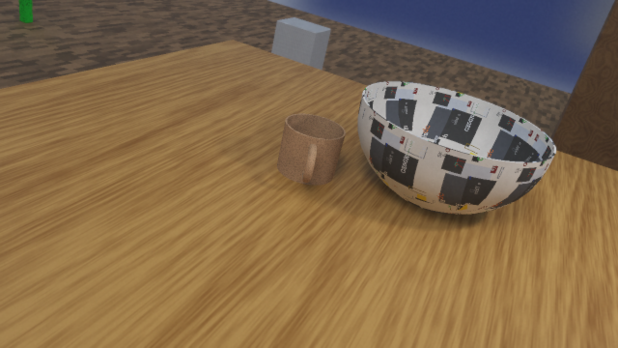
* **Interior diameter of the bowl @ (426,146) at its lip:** 23.6 cm
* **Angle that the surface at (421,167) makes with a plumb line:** 11 degrees
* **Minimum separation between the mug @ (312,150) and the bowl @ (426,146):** 1.6 cm
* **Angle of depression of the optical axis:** 27 degrees
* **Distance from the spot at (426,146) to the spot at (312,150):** 12.9 cm
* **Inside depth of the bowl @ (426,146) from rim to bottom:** 10.7 cm
